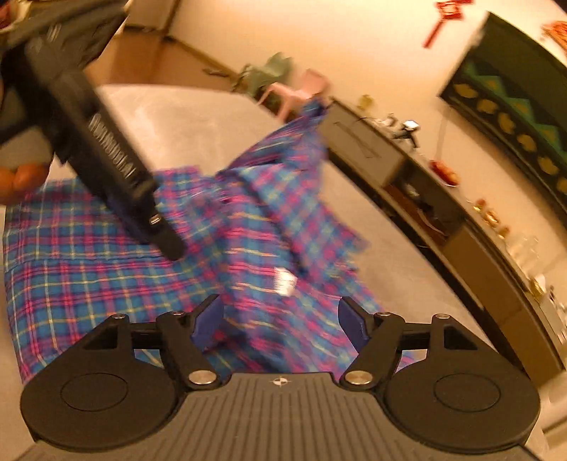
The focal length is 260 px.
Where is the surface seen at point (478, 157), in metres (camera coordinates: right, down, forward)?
(1.207, -0.511, 1.264)

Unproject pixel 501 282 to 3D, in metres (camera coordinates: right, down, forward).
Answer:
(1.125, 0.222, 1.019)

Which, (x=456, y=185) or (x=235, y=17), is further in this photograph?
(x=235, y=17)

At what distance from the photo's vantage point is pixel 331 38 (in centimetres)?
172.6

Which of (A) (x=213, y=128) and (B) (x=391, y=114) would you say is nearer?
(A) (x=213, y=128)

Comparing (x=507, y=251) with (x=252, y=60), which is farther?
(x=252, y=60)

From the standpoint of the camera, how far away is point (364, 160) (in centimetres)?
147.8

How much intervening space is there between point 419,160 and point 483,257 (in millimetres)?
647

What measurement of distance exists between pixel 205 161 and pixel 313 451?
396mm

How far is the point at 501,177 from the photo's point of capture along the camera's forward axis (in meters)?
1.183

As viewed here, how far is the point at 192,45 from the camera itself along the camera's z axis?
118.39 inches

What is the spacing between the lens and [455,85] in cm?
115.5

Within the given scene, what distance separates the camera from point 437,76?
129.1cm

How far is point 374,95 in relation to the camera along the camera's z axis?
5.437 ft

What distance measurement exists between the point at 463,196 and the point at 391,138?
575 millimetres

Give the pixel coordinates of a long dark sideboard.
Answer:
(442,212)

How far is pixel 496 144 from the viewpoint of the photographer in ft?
3.663

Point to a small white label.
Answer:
[285, 281]

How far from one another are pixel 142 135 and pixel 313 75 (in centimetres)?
203.3
